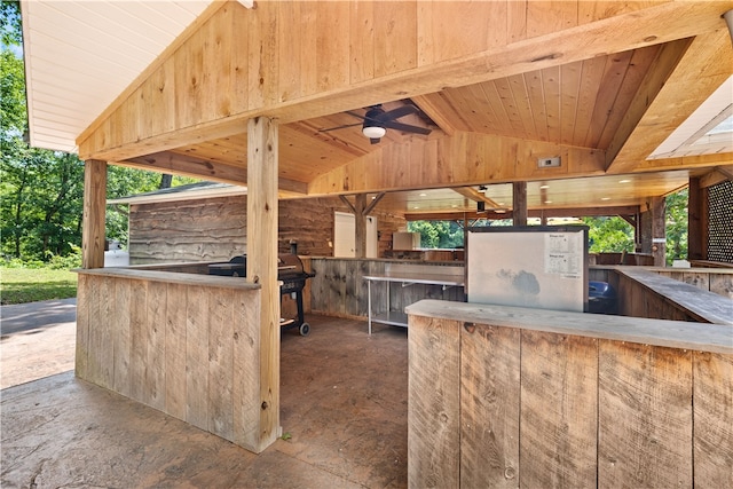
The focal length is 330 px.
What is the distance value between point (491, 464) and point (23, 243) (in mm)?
18065

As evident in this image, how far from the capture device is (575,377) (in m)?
1.19

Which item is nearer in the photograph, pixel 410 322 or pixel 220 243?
pixel 410 322

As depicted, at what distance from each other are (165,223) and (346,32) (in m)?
8.08

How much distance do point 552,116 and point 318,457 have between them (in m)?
3.46

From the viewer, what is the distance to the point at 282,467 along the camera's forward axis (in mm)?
1943

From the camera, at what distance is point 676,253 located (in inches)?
474

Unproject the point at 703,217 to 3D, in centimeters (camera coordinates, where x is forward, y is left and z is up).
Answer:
(471, -484, 39)

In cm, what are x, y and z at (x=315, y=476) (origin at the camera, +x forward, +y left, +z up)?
(186, 29, -132)

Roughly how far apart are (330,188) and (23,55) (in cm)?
366

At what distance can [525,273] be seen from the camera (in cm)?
152

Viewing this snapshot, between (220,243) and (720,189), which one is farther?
(220,243)

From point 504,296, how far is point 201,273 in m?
4.27

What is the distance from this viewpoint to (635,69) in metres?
1.97

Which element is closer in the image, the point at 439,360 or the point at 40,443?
the point at 439,360

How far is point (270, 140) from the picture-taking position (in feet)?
7.24

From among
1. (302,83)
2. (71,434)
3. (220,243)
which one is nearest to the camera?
(302,83)

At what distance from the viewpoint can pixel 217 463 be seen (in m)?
2.01

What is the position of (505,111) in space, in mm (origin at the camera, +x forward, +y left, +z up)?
(3303, -1400, 1337)

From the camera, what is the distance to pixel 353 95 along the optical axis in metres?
1.84

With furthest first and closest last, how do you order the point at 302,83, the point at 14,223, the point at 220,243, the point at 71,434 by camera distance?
the point at 14,223 > the point at 220,243 > the point at 71,434 > the point at 302,83

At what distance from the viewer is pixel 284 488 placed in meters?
1.78

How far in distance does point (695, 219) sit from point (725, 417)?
540cm
